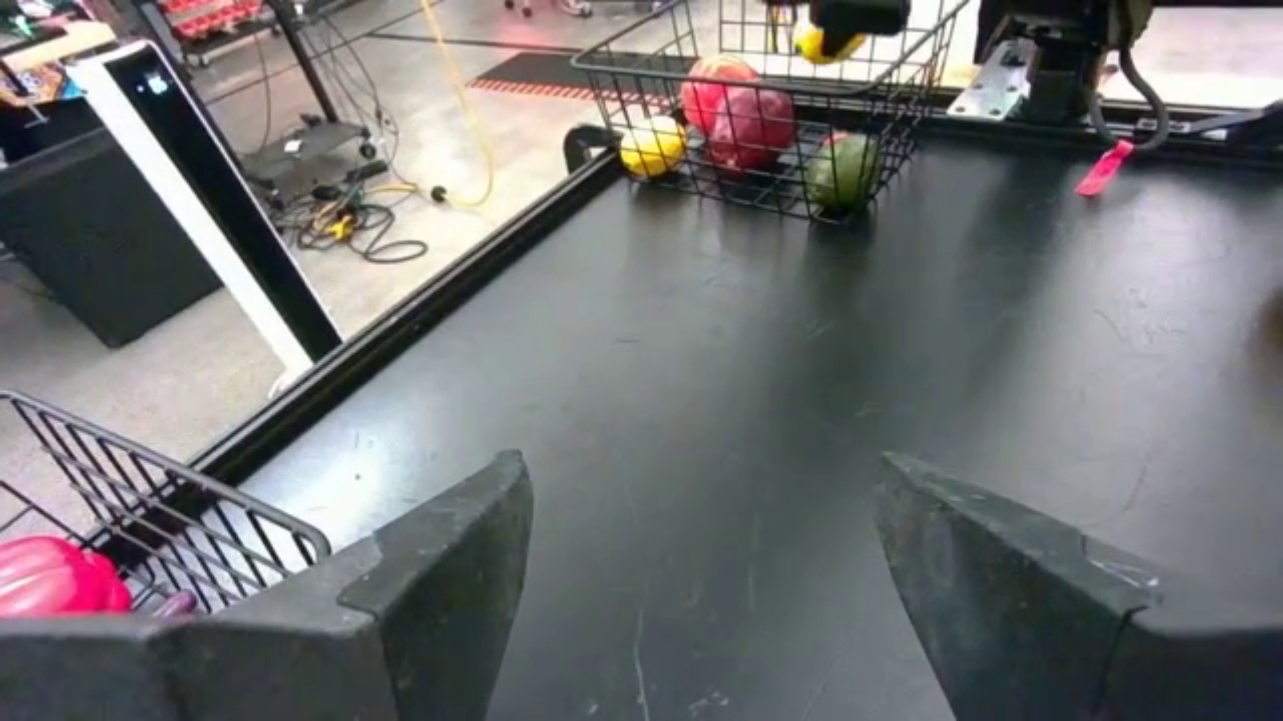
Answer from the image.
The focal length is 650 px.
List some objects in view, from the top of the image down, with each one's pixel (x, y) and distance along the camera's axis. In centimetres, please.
black floor mat: [554, 75]; 363.2 cm
black wire basket: [802, 139]; 64.8 cm
yellow lemon: [648, 149]; 62.1 cm
green avocado: [842, 175]; 52.2 cm
black box: [77, 213]; 199.2 cm

